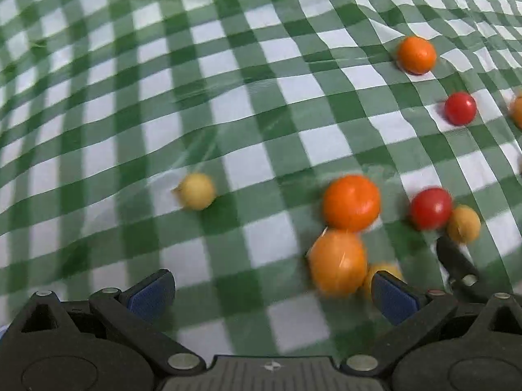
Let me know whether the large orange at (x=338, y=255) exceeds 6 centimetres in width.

no

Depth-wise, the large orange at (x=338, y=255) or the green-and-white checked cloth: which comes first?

The large orange sits closer.

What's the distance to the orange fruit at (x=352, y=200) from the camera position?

That's 17.8 centimetres.

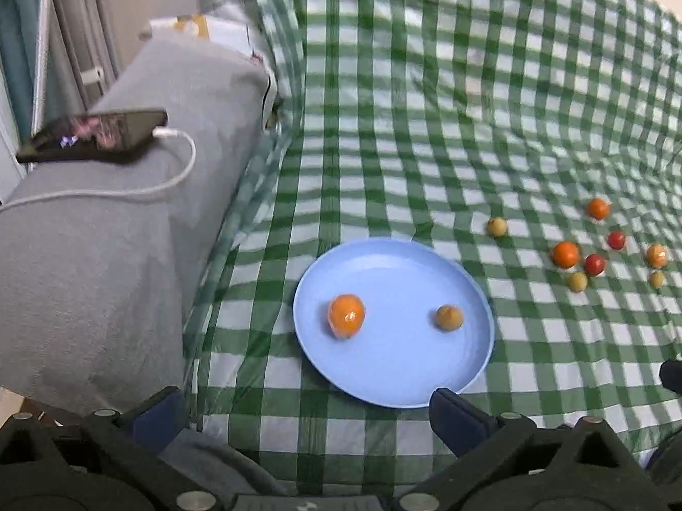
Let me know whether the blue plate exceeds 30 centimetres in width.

no

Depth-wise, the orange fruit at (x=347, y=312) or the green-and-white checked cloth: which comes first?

The orange fruit sits closer.

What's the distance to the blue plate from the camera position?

That's 34.3 centimetres.

